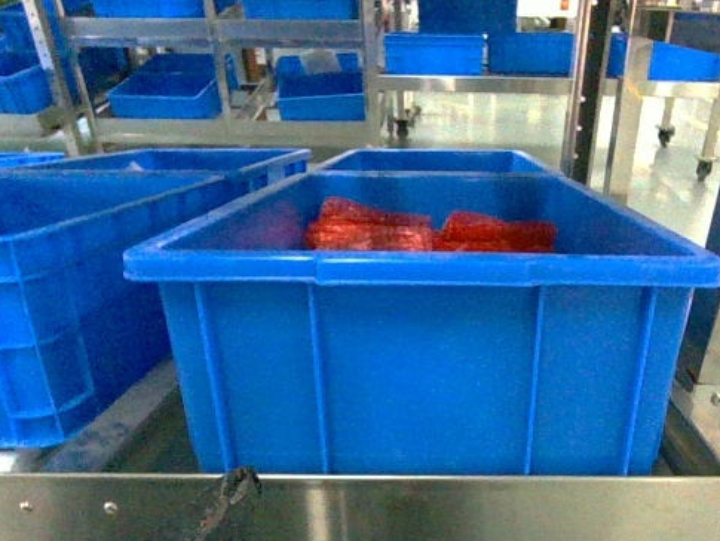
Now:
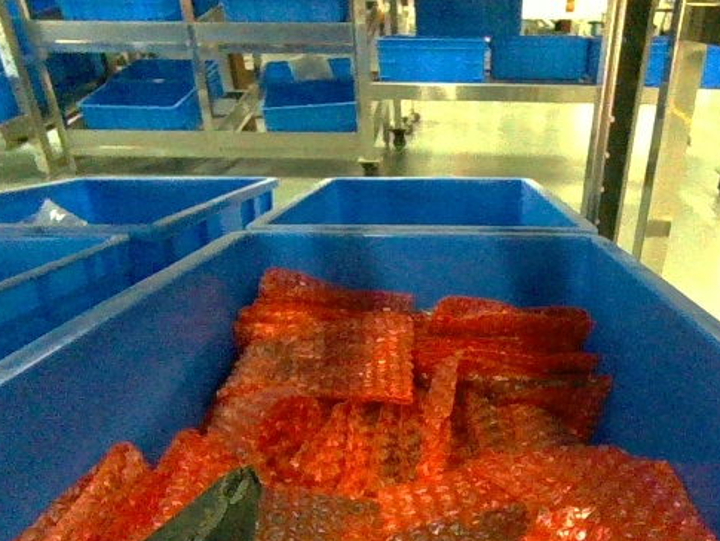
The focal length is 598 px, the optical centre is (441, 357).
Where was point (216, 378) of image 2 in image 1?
hidden
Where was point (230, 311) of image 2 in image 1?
[300, 226]
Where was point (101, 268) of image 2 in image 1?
[211, 194]
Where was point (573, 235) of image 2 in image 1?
[545, 176]
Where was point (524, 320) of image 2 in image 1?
[509, 228]
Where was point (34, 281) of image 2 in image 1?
[180, 195]
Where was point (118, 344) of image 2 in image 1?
[257, 218]
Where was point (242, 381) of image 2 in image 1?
hidden
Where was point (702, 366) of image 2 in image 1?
[611, 227]
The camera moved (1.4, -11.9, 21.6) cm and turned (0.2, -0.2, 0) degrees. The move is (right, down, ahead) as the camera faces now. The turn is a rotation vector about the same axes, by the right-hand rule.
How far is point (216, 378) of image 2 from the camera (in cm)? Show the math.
Match in image 1: hidden, so can't triangulate
Depth by eye ≈ 46.5 cm
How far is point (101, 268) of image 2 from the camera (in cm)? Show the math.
Match in image 1: (211, 194)
Lens distortion: small
Without the rotation = (211, 194) rotated by (-0.2, 0.2, 0) degrees = (214, 196)
Shift in x = 214 - 101 = 113 px
Pixels from centre = 214 - 441 = -227 px
Depth = (focal length × move right - pixels from centre × move ahead) / shift = (598 × 1.4 - (-227) × 21.6) / 113 = (837.2 - (-4903.2)) / 113 = 5740.4 / 113 = 50.8 cm
